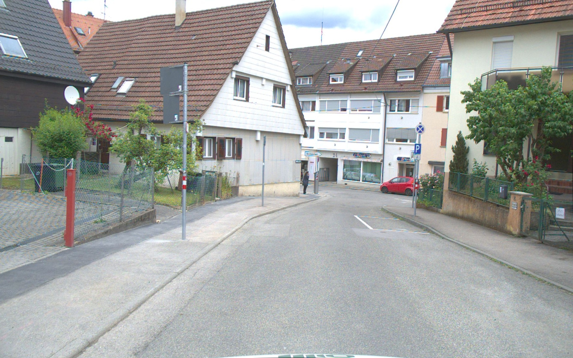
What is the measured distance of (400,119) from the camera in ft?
152

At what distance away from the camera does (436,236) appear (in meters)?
14.4

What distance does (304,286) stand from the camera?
22.0 ft

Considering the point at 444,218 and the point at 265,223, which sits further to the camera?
the point at 444,218

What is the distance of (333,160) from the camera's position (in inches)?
2157

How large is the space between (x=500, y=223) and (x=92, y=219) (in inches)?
467

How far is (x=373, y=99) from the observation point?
47.6 m

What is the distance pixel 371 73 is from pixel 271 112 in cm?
2399

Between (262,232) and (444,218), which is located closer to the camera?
(262,232)

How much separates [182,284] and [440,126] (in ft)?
132

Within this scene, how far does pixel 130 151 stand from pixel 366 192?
27.4m

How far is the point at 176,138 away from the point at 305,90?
3547 centimetres

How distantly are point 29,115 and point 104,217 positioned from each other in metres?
14.3

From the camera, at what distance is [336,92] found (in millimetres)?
50401

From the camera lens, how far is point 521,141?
613 inches

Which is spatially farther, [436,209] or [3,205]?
[436,209]

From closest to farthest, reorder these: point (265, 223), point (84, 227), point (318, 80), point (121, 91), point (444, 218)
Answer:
point (84, 227) < point (265, 223) < point (444, 218) < point (121, 91) < point (318, 80)

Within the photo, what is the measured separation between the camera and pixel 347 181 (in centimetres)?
5036

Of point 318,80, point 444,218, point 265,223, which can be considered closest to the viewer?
point 265,223

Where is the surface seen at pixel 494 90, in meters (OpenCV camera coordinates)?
(6.87, -2.75, 16.31)

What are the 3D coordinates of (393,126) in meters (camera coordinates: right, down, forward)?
(9.93, -4.61, 46.81)

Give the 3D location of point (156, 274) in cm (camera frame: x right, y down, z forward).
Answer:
(-197, 137, 703)

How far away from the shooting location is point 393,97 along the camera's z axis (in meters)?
46.6
